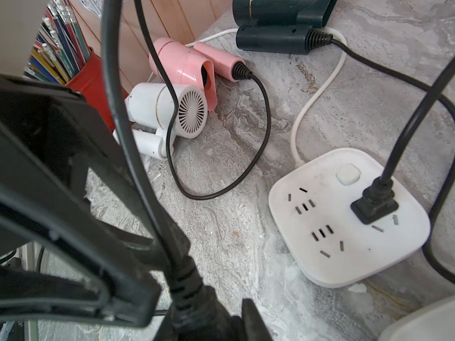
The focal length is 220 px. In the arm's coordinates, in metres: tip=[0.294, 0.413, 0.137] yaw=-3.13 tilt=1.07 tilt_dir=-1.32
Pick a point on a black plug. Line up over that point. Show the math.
Black plug: pixel (202, 328)
Going straight down, the gripper lands at: (215, 311)
Error right in the image ≈ 0.007 m (as if seen from straight overhead; perspective puts the point's pixel left of the landing spot)
Error up in the image ≈ -0.006 m
Image right, in the arm's axes = (cos(yaw), sin(yaw)) = (cos(-3.13), sin(-3.13)) = (-1.000, -0.012)
Image up, in the arm's axes = (-sin(yaw), cos(yaw)) = (0.012, -1.000)
Move = error right × image right + error up × image up = 0.007 × (-1.000, -0.012) + (-0.006) × (0.012, -1.000) = (-0.007, 0.006) m
New position = tip + move = (0.294, 0.413) + (-0.007, 0.006) = (0.287, 0.419) m
Length of the move = √((-0.007)² + 0.006²) = 0.009 m
Lined up already (within 0.02 m)? 0.009 < 0.02, so yes
